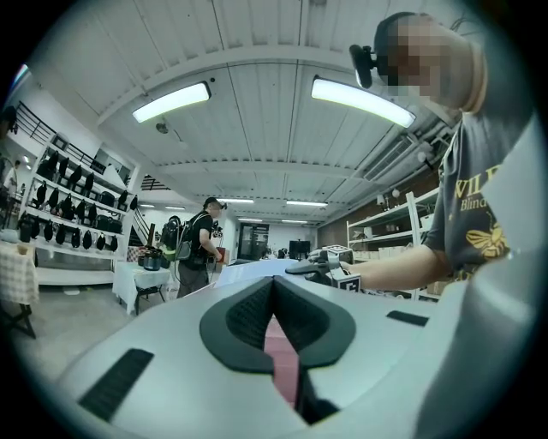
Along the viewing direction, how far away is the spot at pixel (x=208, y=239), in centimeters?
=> 116.2 centimeters
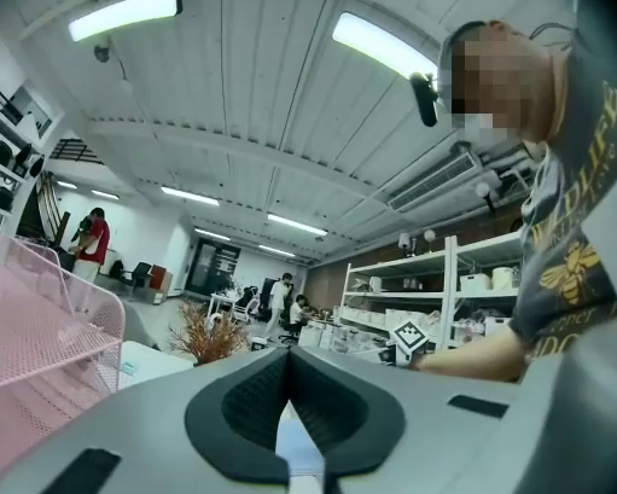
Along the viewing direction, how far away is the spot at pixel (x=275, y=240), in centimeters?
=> 514.6 centimeters
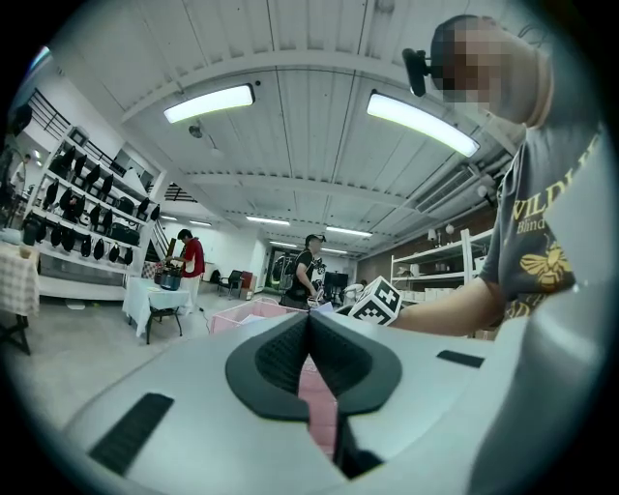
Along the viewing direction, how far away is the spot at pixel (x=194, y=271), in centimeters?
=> 231.5 centimeters
